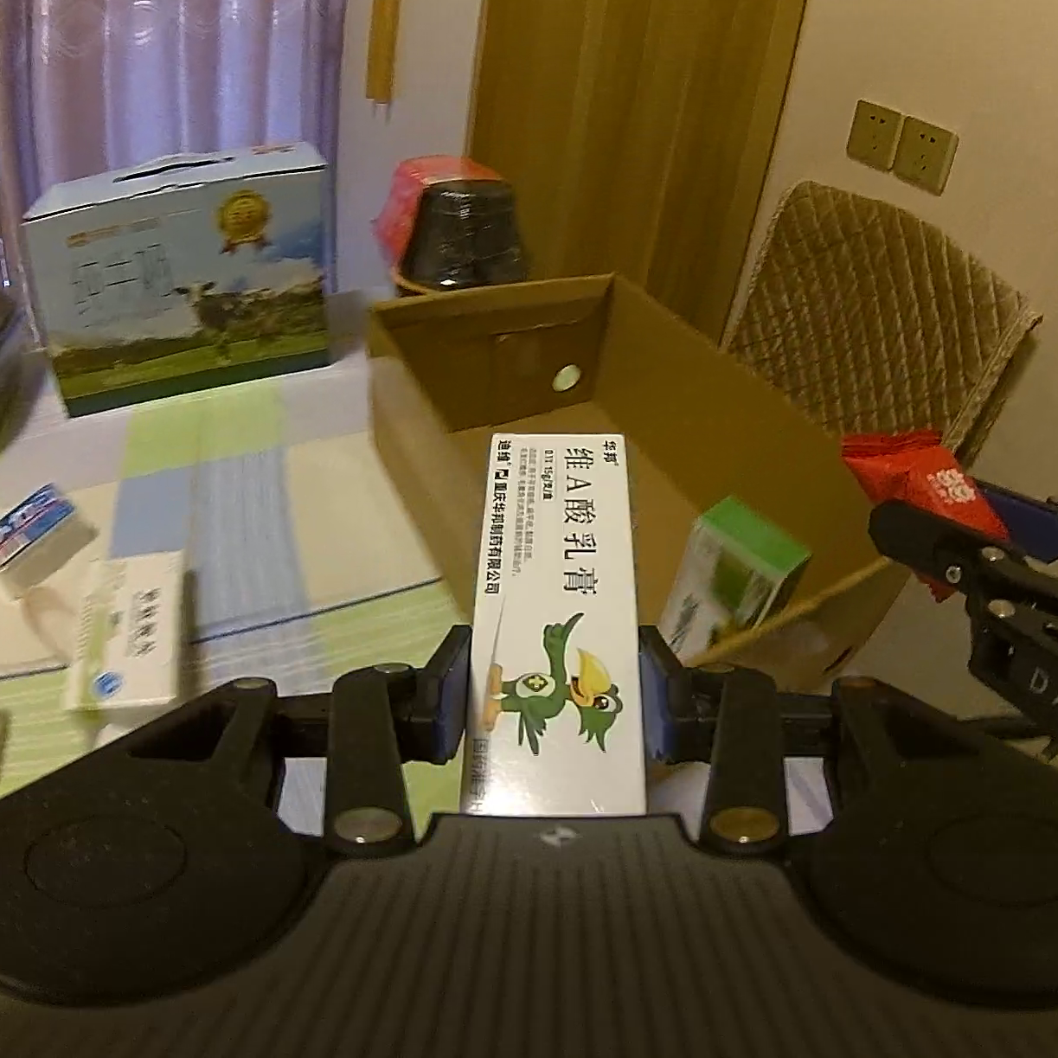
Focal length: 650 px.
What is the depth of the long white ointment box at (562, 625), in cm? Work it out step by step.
Actual span ≈ 3.8 cm
Opposite edges: (472, 625), (638, 625)
Apparent span = 638 - 472 = 166 px
Depth = focal length · actual span / apparent span = 650 · 3.8 / 166 = 14.9 cm
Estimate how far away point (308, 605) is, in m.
0.391
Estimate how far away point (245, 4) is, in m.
0.969
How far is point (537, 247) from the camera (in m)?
0.830
